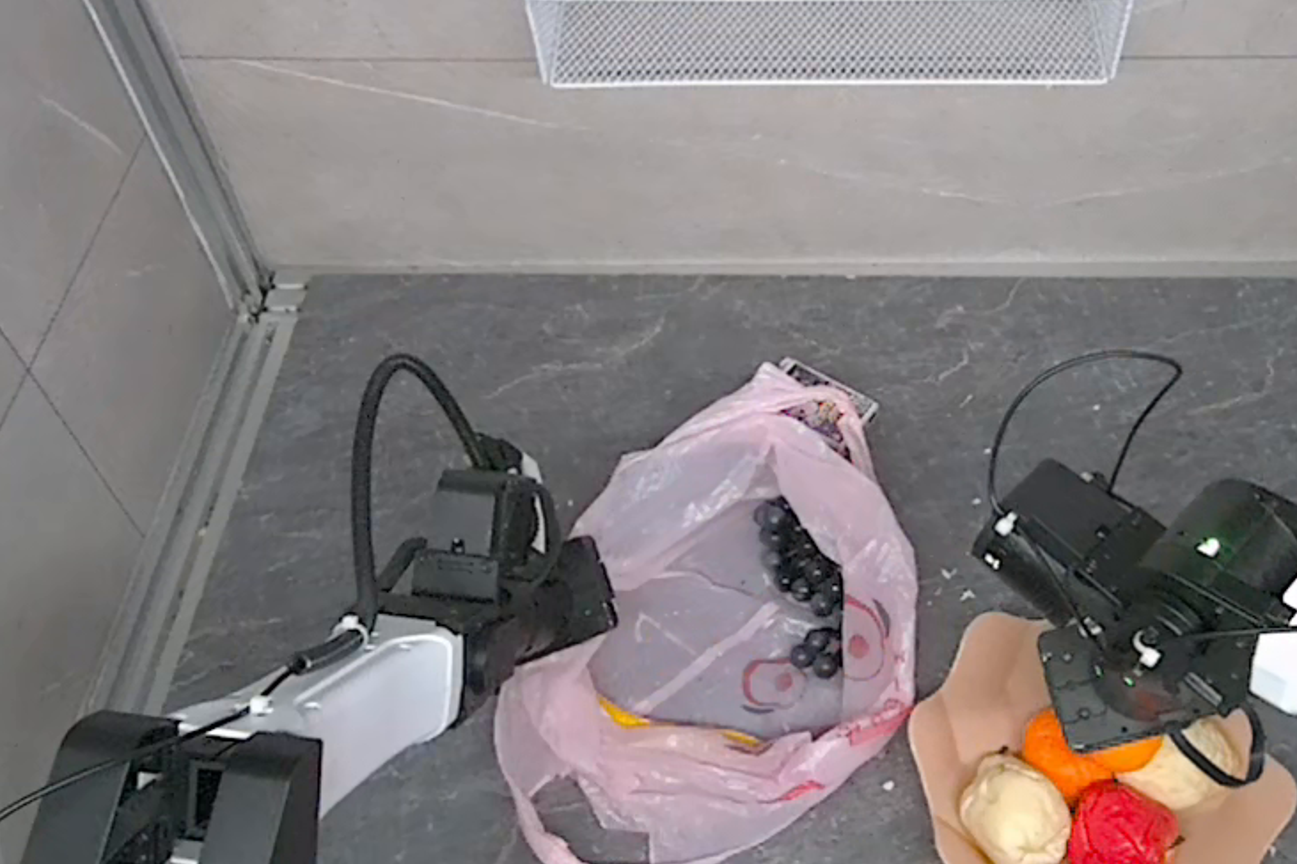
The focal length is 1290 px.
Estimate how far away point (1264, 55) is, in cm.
108.8
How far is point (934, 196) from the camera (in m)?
1.20
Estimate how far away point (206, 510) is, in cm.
108.8
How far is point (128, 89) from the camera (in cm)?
106.8
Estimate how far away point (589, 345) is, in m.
1.18
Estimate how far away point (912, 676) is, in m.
0.89
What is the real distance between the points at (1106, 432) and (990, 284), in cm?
19.7
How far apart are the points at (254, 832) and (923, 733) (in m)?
0.50
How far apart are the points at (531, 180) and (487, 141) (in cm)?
5.8
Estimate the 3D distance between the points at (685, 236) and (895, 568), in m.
0.47
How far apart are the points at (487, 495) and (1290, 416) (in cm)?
72.2
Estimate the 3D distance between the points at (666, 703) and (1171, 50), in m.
0.67
